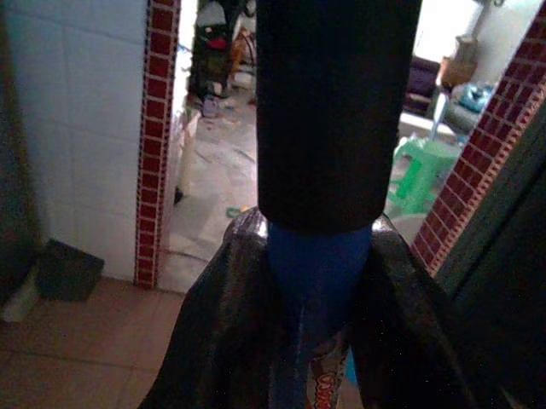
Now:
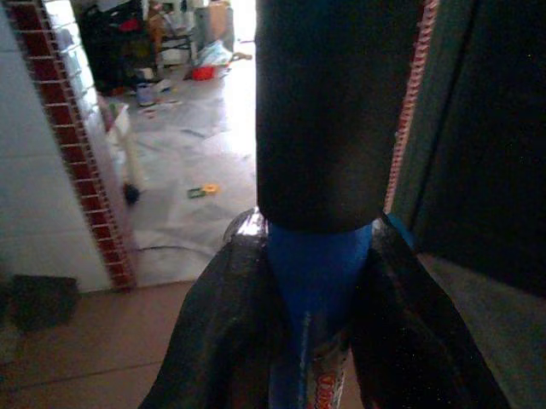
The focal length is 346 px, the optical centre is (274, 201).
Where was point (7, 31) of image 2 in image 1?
[141, 26]
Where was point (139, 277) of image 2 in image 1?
[161, 278]
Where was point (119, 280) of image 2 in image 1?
[143, 276]
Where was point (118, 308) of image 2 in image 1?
[133, 302]
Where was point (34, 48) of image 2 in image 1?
[157, 46]
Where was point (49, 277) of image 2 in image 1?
[81, 251]
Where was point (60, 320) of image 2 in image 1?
[77, 297]
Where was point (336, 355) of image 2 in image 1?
on the gripper
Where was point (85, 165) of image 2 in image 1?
[157, 160]
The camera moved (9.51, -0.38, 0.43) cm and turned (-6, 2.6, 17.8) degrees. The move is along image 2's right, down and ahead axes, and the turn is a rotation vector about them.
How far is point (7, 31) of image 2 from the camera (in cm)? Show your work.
In image 1: (141, 26)
Lens distortion: small
Without the rotation = (141, 26) rotated by (6, -2.6, -17.8) degrees = (58, 31)
Parallax in x = 58 − 7 = 51 px
Pixels from centre = 58 − 274 = -216 px
Depth = (focal length × move right − pixels from centre × move ahead) / parallax = (346 × 9.51 − (-216) × 0.43) / 51 = (3290.46 − (-92.88)) / 51 = 3383.34 / 51 = 66.3 cm
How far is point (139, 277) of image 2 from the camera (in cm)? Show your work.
In image 1: (161, 278)
Lens distortion: small
Without the rotation = (161, 278) rotated by (6, -2.6, -17.8) degrees = (170, 275)
Parallax in x = 170 − 139 = 31 px
Pixels from centre = 170 − 274 = -104 px
Depth = (focal length × move right − pixels from centre × move ahead) / parallax = (346 × 9.51 − (-104) × 0.43) / 31 = (3290.46 − (-44.72)) / 31 = 3335.18 / 31 = 107.6 cm
